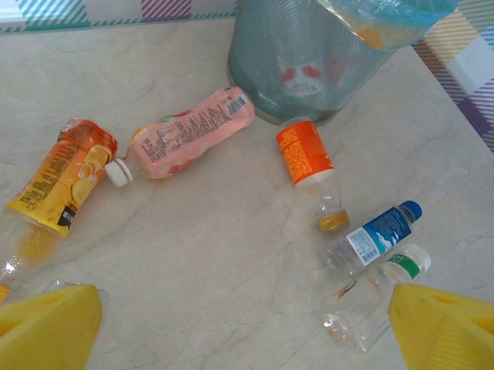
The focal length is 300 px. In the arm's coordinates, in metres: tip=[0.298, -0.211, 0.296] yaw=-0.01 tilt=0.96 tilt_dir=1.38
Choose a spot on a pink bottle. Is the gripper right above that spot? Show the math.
Pink bottle: at (193, 132)
Where the gripper would land: (180, 332)
Gap right in the picture ≈ -0.007 m, after correcting for the viewing angle (in raw pixels, the point is right of the landing spot)
Gap up in the picture ≈ 0.218 m
Picture right, in the arm's axes = (cos(yaw), sin(yaw)) = (cos(-0.01), sin(-0.01)) = (1.000, -0.010)
Picture up, in the arm's axes = (-sin(yaw), cos(yaw)) = (0.010, 1.000)
Move = gap right × picture right + gap up × picture up = -0.007 × (1.000, -0.010) + 0.218 × (0.010, 1.000) = (-0.005, 0.218) m
New position = tip + move = (0.298, -0.211) + (-0.005, 0.218) = (0.293, 0.007) m
Distance to move = √((-0.005)² + 0.218²) = 0.218 m
Lined up (within 0.02 m)? 0.218 ≥ 0.02, so no
